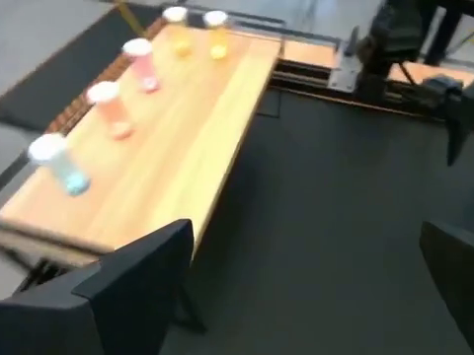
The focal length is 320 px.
Prompt: If the picture were rotated 90 degrees clockwise, would the yellow bottle at (216, 18) appear below or above the pink bottle at (137, 47)?
A. below B. above
Response: A

Prompt: After rotating this photo by 360 degrees, is the pink bottle at (137, 47) to the right or left of the yellow bottle at (216, 18)?
A. right B. left
Response: B

